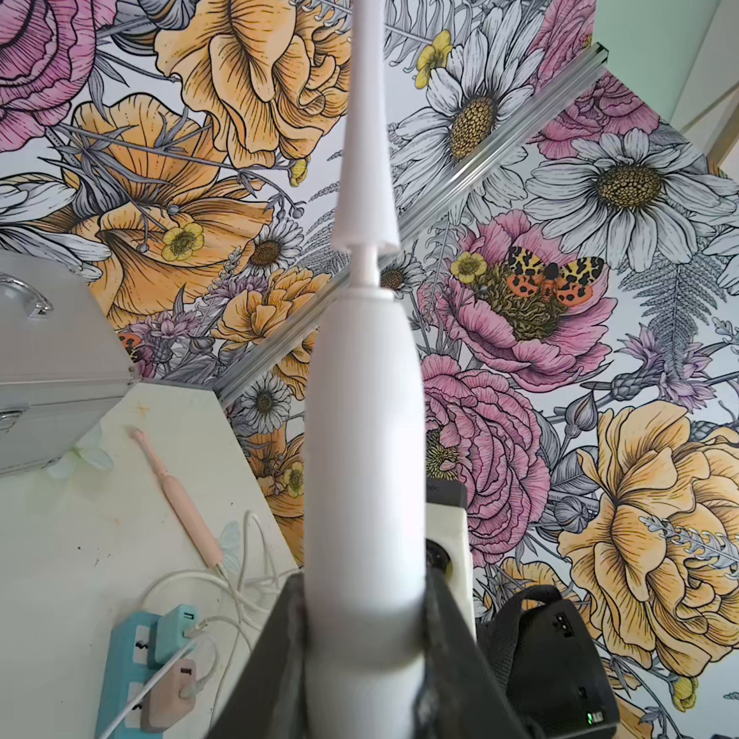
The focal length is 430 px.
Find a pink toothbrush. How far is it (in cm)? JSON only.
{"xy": [175, 494], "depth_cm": 62.6}
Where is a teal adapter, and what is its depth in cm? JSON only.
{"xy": [175, 631], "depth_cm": 43.3}
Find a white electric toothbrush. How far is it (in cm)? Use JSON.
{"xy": [366, 481], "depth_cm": 7.5}
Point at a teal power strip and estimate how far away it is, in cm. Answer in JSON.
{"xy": [124, 676], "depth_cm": 41.0}
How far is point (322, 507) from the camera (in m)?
0.078
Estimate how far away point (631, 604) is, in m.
0.658
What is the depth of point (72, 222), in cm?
48.2
